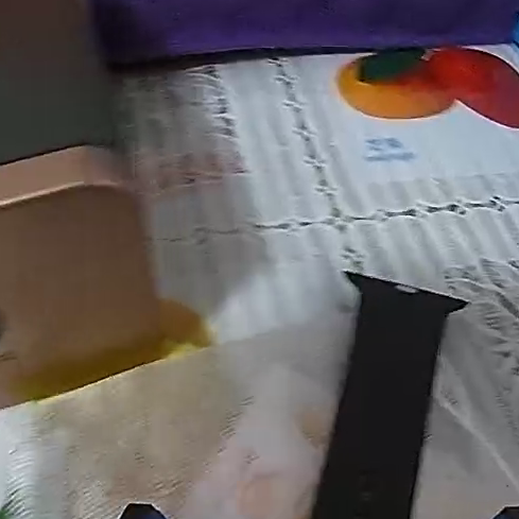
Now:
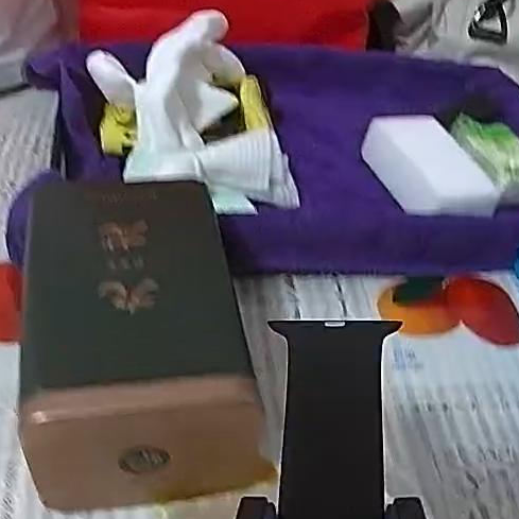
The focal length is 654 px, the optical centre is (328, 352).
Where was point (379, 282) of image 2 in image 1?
[336, 59]
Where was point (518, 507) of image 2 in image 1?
out of view
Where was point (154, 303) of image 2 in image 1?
out of view
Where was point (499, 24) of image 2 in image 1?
out of view
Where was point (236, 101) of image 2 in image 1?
out of view
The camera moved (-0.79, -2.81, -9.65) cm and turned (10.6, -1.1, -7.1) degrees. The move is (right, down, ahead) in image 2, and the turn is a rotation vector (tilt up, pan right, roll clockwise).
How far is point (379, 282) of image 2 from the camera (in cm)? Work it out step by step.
In image 1: (336, 59)
Lens distortion: too large to triangulate
Depth by eye ~ 34.3 cm
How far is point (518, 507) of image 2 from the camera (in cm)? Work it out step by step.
In image 1: out of view, so can't triangulate
Depth by eye ~ 26.8 cm
